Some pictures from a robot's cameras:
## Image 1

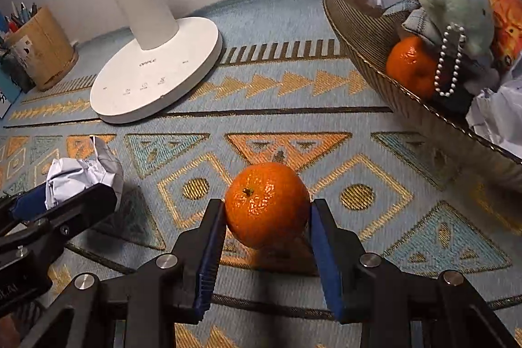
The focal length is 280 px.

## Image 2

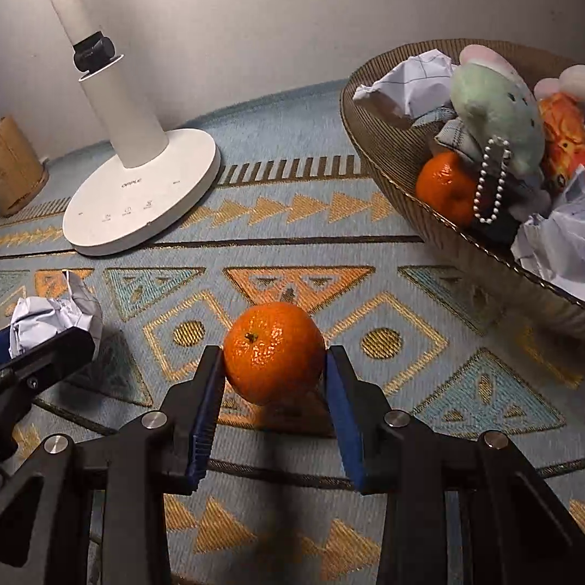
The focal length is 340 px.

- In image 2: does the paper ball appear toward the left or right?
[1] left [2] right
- 1
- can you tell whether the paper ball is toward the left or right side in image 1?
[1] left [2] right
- 1
